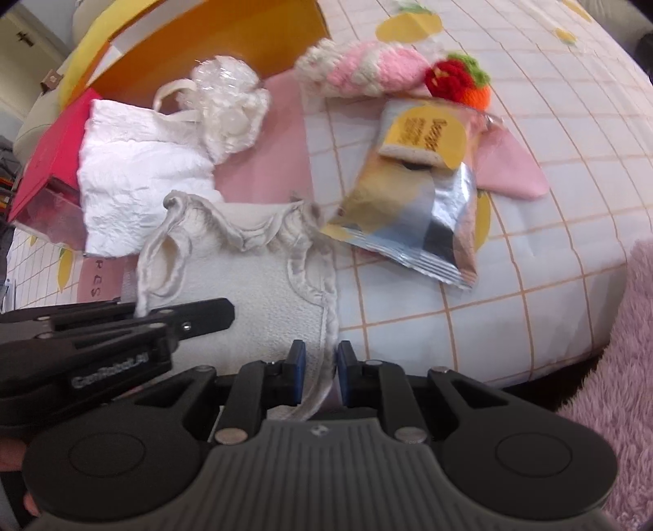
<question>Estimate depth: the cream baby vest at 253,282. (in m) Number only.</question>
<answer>0.166</answer>
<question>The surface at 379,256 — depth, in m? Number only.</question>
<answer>0.182</answer>
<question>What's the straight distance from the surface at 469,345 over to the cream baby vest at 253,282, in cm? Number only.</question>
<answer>12.5</answer>
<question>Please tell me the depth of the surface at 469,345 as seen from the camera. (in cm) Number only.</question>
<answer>15.3</answer>
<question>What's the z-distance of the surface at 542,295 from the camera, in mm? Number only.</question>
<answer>147</answer>
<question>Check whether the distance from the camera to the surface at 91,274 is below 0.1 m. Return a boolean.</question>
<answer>false</answer>
